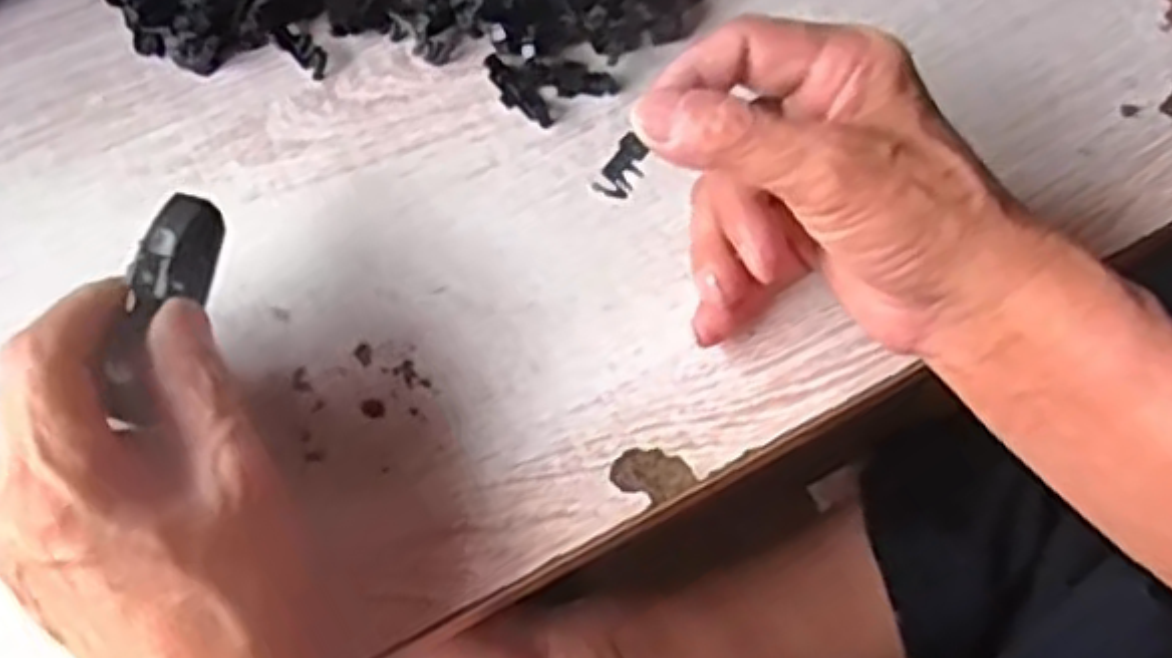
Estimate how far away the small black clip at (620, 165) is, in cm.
38.3
